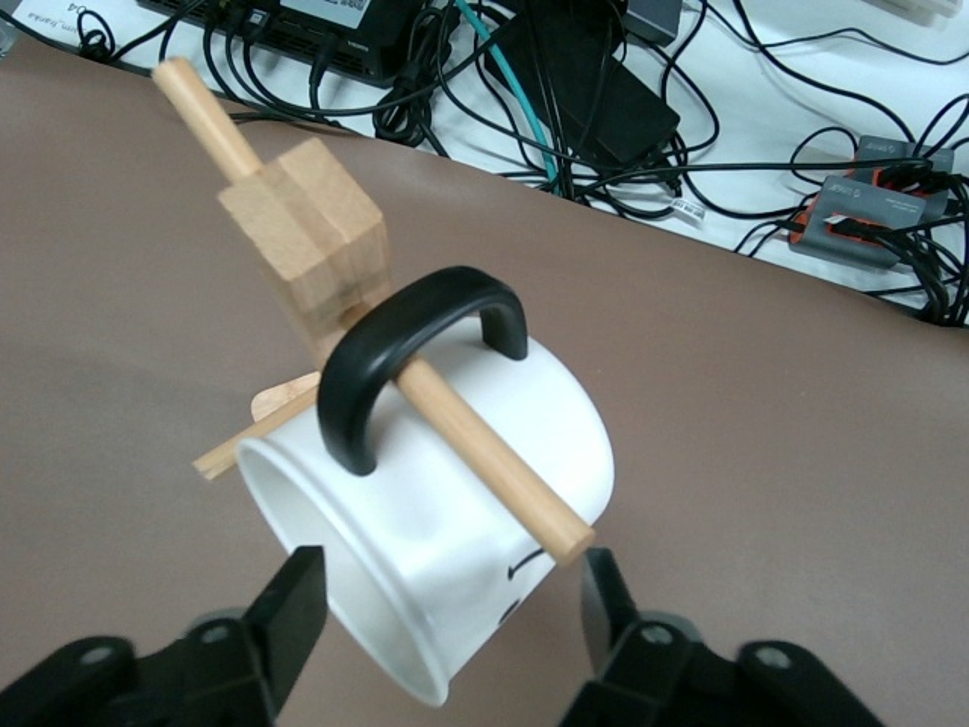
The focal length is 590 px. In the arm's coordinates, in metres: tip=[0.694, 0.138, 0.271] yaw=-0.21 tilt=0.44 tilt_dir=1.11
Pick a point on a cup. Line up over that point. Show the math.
Cup: at (456, 547)
Where the gripper would land: (452, 592)
Gap right in the image ≈ 0.000 m
Gap up in the image ≈ 0.011 m
Image right, in the arm's axes = (cos(yaw), sin(yaw)) = (cos(-0.21), sin(-0.21)) = (0.978, -0.208)
Image up, in the arm's axes = (-sin(yaw), cos(yaw)) = (0.208, 0.978)
Move = gap right × image right + gap up × image up = 0.000 × (0.978, -0.208) + 0.011 × (0.208, 0.978) = (0.002, 0.011) m
New position = tip + move = (0.694, 0.138) + (0.002, 0.011) = (0.696, 0.149) m
Distance to move = √(0.002² + 0.011²) = 0.011 m
Lined up before the move (within 0.02 m)? 0.011 < 0.02, so yes
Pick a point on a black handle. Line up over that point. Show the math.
Black handle: at (388, 332)
Where the gripper would land: (452, 592)
Gap right in the image ≈ -0.017 m
Gap up in the image ≈ 0.056 m
Image right, in the arm's axes = (cos(yaw), sin(yaw)) = (cos(-0.21), sin(-0.21)) = (0.978, -0.208)
Image up, in the arm's axes = (-sin(yaw), cos(yaw)) = (0.208, 0.978)
Move = gap right × image right + gap up × image up = -0.017 × (0.978, -0.208) + 0.056 × (0.208, 0.978) = (-0.005, 0.058) m
New position = tip + move = (0.694, 0.138) + (-0.005, 0.058) = (0.689, 0.196) m
Distance to move = √((-0.005)² + 0.058²) = 0.058 m
Lined up before the move (within 0.02 m)? 0.058 ≥ 0.02, so no
